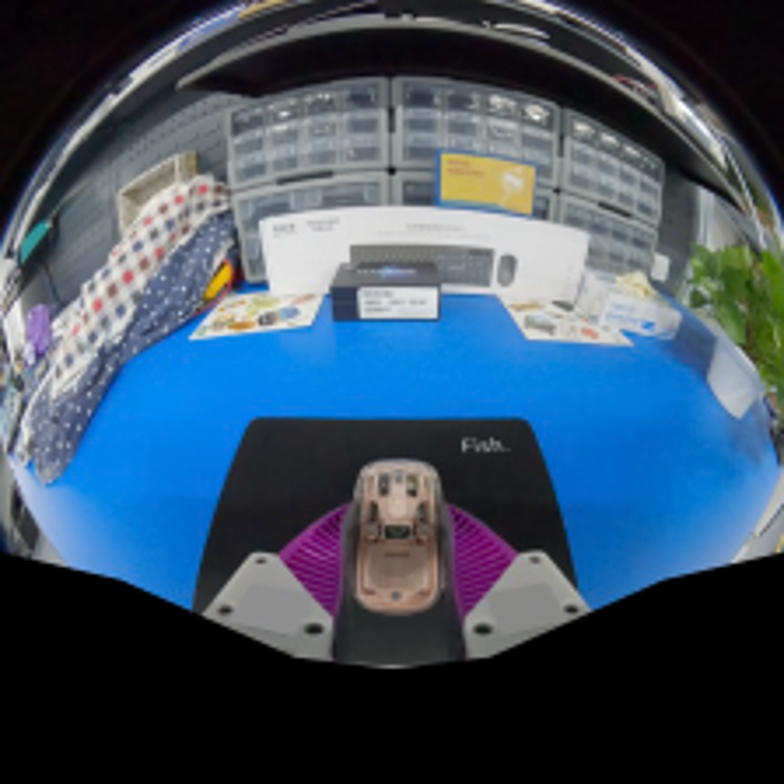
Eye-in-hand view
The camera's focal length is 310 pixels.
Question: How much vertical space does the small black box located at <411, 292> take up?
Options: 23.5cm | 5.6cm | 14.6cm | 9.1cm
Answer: 5.6cm

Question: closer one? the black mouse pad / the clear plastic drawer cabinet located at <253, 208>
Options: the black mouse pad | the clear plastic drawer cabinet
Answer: the black mouse pad

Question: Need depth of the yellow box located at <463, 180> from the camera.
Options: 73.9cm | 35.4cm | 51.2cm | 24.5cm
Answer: 35.4cm

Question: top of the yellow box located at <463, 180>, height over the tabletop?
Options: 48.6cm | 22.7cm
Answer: 22.7cm

